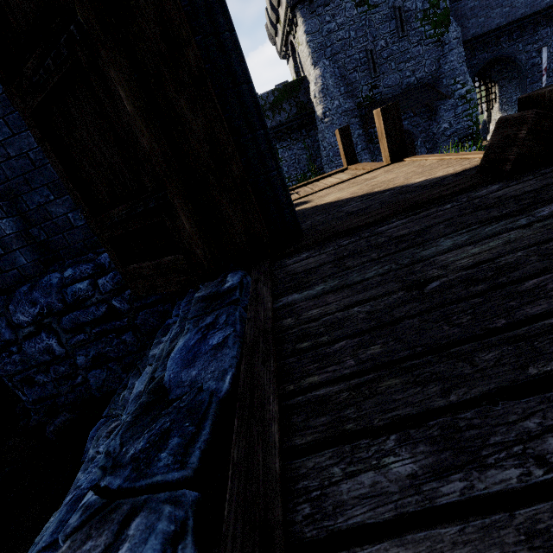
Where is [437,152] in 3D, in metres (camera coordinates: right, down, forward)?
(12.79, -9.84, 21.95)

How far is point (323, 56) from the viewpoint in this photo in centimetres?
1952

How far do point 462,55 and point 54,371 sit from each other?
2857 centimetres

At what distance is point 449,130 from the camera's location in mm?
20969

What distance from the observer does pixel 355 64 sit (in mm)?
19766

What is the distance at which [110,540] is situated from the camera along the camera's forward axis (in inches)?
31.5

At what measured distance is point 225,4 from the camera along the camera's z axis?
2111 millimetres

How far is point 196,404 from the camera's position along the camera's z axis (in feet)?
4.16

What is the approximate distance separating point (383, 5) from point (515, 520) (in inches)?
1057

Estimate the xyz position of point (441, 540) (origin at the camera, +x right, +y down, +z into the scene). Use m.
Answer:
(0.34, 0.54, 0.57)

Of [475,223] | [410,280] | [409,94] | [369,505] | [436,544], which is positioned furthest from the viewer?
[409,94]

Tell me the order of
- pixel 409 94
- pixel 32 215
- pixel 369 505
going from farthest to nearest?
pixel 409 94 > pixel 32 215 > pixel 369 505

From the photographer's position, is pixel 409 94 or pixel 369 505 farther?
pixel 409 94

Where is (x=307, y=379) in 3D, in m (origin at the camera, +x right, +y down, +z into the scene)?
(0.12, 0.41, 1.09)

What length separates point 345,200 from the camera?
12.3 feet

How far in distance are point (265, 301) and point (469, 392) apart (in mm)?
1160

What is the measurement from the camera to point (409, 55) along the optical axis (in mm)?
19703

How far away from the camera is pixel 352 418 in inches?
34.6

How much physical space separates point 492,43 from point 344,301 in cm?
3298

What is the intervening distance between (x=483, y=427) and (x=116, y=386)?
13.1 feet

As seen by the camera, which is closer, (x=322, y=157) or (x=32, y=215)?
(x=32, y=215)

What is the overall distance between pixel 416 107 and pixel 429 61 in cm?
332

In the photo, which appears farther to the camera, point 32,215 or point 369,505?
point 32,215
